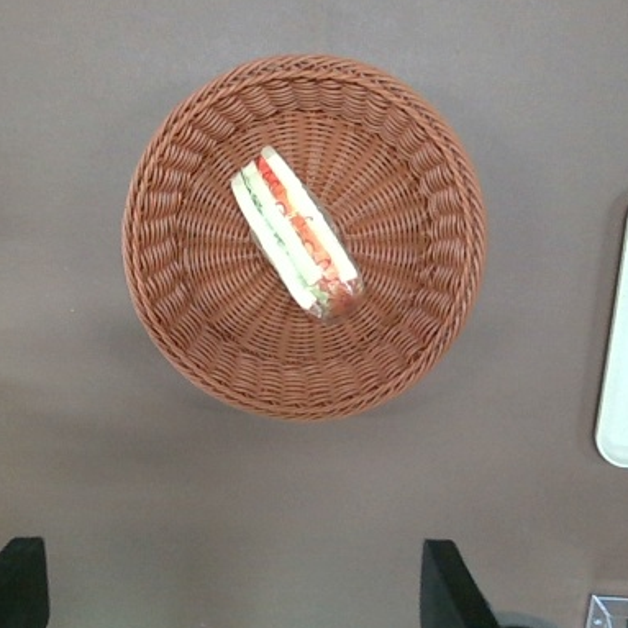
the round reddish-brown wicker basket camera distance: 56.7cm
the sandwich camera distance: 46.8cm
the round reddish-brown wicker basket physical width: 29.1cm
